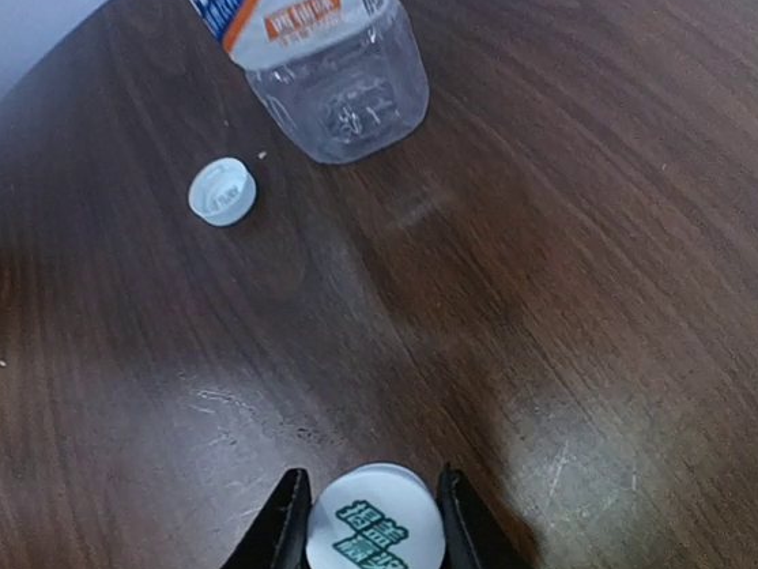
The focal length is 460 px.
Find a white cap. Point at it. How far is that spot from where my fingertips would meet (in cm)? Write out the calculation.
Where the fingertips would meet: pixel (373, 493), depth ≈ 9.2 cm
White cap: pixel (221, 198), depth ≈ 20.4 cm
Forward = object depth - fingertip depth = 20.4 - 9.2 = 11.2 cm
Right of the fingertips ≈ -6.8 cm
Down from the fingertips ≈ -7.6 cm
Distance = √(forward² + right² + down²) = √(11.2² + (-6.8)² + (-7.6)²) = 15.1 cm
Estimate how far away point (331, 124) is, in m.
0.173
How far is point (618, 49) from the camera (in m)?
0.187
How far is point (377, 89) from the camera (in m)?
0.164
